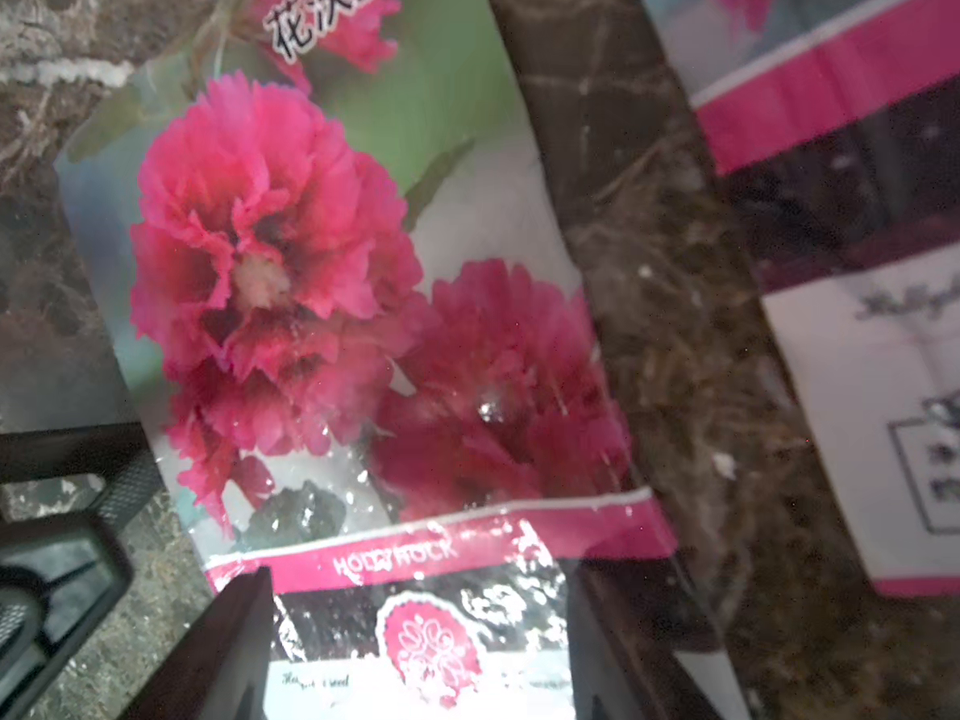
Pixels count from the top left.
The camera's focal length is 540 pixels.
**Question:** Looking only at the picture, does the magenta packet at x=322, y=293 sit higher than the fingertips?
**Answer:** yes

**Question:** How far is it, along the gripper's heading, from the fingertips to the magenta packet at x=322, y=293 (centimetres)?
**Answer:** 3.0

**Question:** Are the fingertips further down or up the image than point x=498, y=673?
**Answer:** up

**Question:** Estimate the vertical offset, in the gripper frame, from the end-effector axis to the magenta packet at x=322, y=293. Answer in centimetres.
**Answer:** up 4.0

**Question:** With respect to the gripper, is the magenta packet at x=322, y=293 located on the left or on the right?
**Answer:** left

